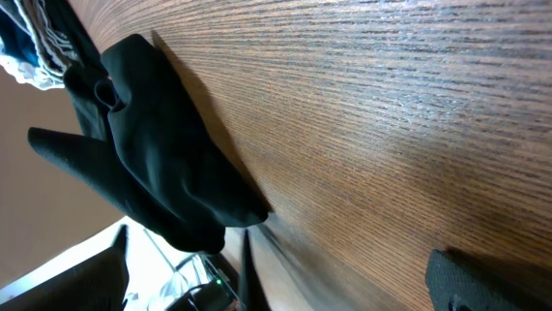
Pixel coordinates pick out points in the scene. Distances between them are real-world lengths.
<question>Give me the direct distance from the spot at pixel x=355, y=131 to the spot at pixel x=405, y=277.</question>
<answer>about 2.6 inches</answer>
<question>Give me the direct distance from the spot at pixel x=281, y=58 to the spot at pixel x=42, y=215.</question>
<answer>about 42.7 inches</answer>
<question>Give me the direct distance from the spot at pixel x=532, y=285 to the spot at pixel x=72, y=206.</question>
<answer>about 44.1 inches</answer>
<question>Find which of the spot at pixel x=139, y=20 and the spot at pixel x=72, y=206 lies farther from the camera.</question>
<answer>the spot at pixel x=72, y=206</answer>
